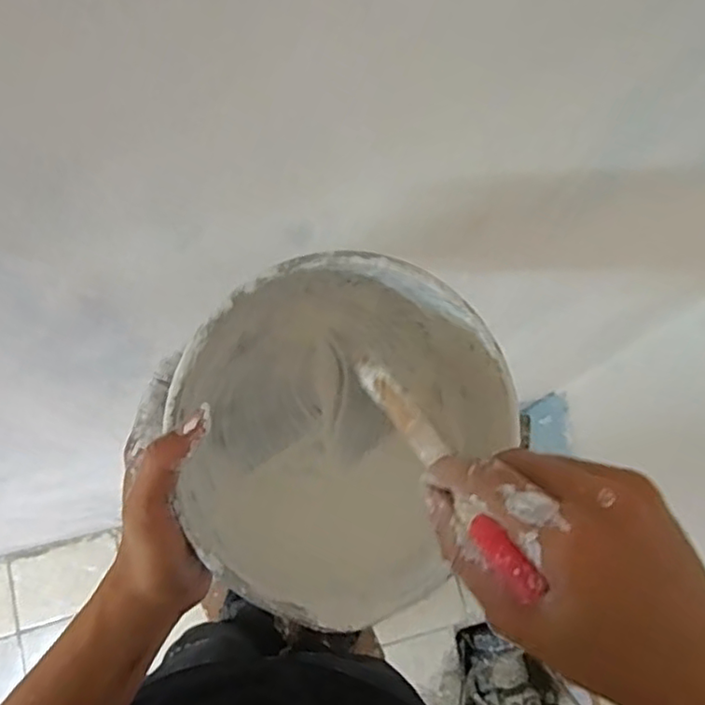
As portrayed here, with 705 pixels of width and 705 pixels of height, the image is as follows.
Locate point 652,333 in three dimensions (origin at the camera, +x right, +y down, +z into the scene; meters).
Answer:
(0.425, -0.027, 0.937)

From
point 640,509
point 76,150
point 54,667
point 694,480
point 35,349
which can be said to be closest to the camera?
point 640,509

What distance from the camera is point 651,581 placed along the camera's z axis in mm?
221

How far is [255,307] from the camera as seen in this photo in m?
0.397

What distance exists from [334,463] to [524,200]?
8.34 inches

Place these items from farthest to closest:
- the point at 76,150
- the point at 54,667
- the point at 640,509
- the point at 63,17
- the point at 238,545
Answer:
the point at 238,545, the point at 54,667, the point at 76,150, the point at 640,509, the point at 63,17

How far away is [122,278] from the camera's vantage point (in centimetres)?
38.9

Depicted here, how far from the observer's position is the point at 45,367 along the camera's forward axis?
19.26 inches

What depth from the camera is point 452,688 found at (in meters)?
1.725

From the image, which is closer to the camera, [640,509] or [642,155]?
[640,509]

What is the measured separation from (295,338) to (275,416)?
50 mm

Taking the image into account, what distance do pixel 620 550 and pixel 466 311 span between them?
0.162 m

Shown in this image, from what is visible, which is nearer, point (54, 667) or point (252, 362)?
point (54, 667)

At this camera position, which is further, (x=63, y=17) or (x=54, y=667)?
(x=54, y=667)

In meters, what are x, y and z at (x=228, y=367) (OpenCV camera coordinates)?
(-0.076, 0.009, 0.396)

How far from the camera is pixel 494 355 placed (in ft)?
1.167

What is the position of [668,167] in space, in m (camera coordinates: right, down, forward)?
(0.204, -0.119, 0.429)

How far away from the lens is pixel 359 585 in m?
0.374

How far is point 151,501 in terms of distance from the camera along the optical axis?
0.299m

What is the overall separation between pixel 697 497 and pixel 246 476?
2.560 feet

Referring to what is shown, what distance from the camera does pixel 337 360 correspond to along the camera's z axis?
404 millimetres

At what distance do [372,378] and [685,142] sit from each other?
0.245 m

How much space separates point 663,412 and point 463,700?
1146 millimetres
